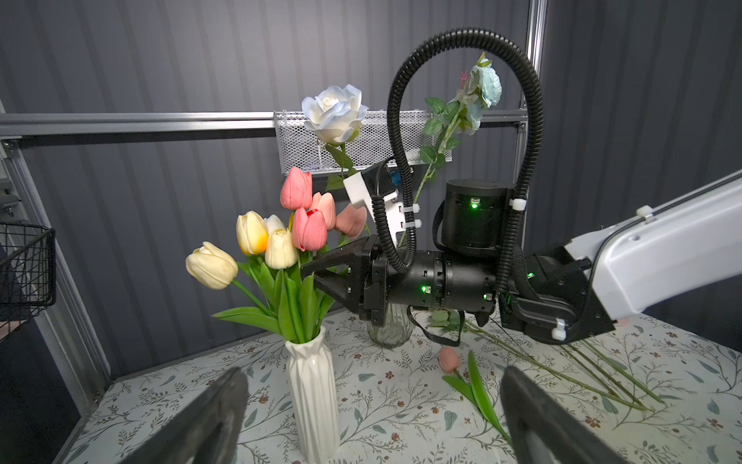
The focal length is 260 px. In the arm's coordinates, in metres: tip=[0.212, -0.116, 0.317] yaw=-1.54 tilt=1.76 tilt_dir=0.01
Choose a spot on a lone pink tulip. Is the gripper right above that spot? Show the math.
Lone pink tulip: at (449, 358)
Spot straight below the gripper: below the image
Error right in the image: about 0.119 m
Error up in the image: about 0.317 m
Image right, in the arm's axes = (cos(yaw), sin(yaw)) = (cos(-1.54), sin(-1.54)) = (0.031, -1.000)
Image up, in the arm's axes = (-sin(yaw), cos(yaw)) = (1.000, 0.031)
Move = error right * image right + error up * image up = 0.119 * (0.031, -1.000) + 0.317 * (1.000, 0.031) = (0.321, -0.109) m
New position = tip + move = (0.212, -0.116) + (0.321, -0.109) = (0.533, -0.225) m
Length of the move = sqrt(0.321^2 + (-0.109)^2) = 0.339 m
Lined up (within 0.02 m)? 0.339 >= 0.02, so no
